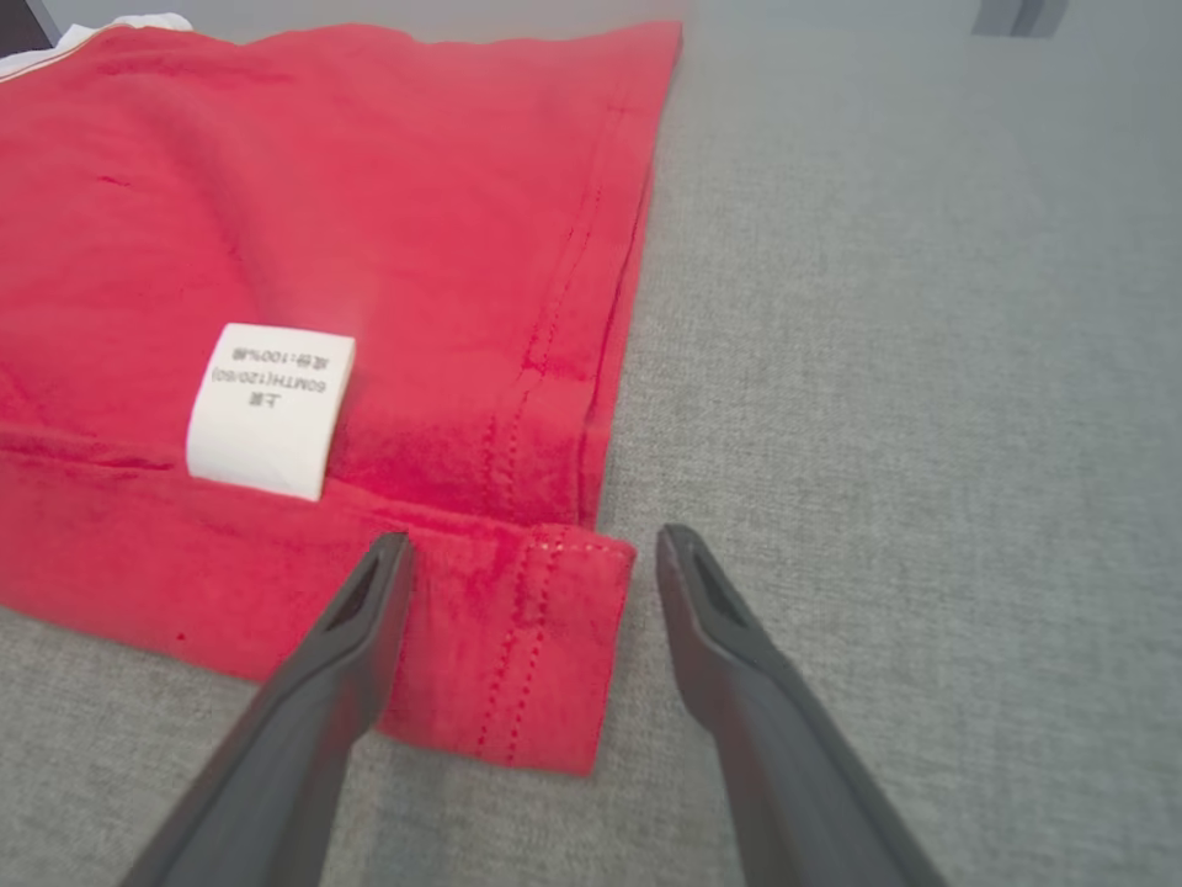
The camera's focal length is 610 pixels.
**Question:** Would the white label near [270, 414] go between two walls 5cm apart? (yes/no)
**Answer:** Yes.

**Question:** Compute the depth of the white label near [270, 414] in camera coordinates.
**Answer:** 10.9cm.

